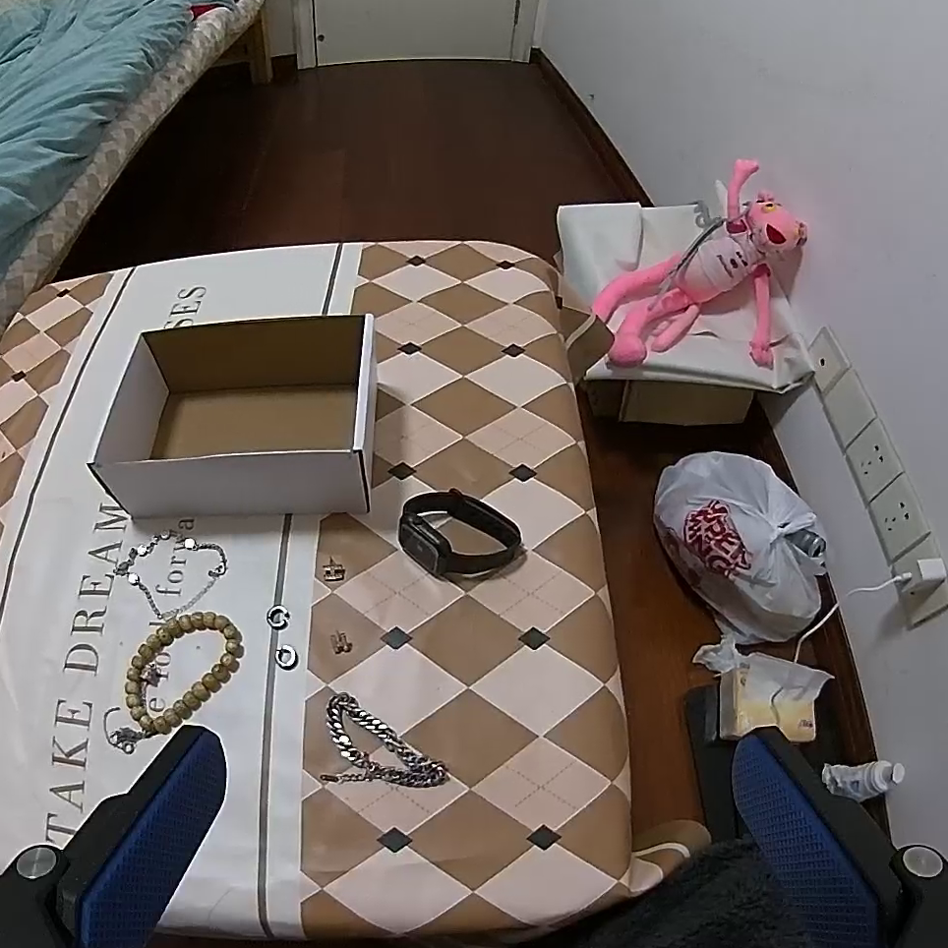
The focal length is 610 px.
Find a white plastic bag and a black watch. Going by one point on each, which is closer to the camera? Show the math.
White plastic bag: at (727, 516), depth ≈ 71.9 cm
Black watch: at (421, 539), depth ≈ 36.1 cm
Depths: 36.1 < 71.9
Answer: black watch
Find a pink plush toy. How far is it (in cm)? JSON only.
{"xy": [765, 232], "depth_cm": 72.2}
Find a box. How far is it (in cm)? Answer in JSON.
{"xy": [240, 414], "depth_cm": 42.9}
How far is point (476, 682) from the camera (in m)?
0.357
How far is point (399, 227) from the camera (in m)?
1.254
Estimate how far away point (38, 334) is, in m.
0.466
